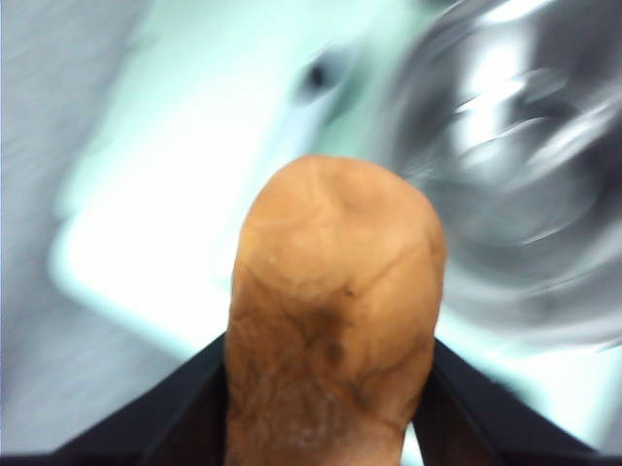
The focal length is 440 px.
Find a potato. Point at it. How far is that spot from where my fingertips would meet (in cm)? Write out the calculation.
Where the fingertips would meet: at (322, 336), depth ≈ 12.3 cm
Potato: at (333, 312), depth ≈ 8.5 cm
Forward = object depth − fingertip depth = 8.5 − 12.3 = -3.8 cm
Right of the fingertips ≈ 0.2 cm
Down from the fingertips ≈ -1.4 cm
Straight-line distance = √(forward² + right² + down²) = √((-3.8)² + 0.2² + (-1.4)²) = 4.1 cm
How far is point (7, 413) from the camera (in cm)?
39.6
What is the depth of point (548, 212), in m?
0.236
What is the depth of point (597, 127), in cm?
22.0
